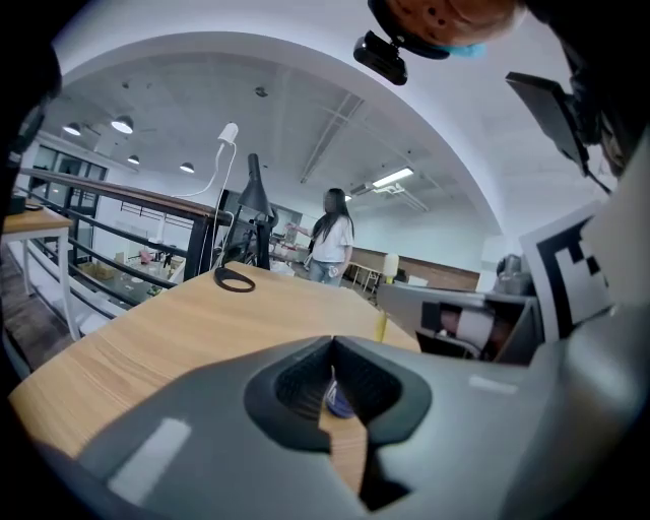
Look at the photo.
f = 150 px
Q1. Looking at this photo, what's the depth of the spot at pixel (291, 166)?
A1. 4.36 m.

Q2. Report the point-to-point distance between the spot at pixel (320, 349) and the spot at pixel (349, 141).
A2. 3.71 m.

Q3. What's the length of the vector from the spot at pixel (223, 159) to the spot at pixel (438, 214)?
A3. 5.99 m.

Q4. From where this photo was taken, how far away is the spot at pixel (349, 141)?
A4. 2.75 m.

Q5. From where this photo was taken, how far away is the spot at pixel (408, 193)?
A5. 3.08 m.

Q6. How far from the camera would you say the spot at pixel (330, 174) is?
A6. 4.30 m.

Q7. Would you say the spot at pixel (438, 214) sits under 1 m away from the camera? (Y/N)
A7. N.

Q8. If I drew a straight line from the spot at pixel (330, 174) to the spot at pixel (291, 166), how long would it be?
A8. 1.28 m.

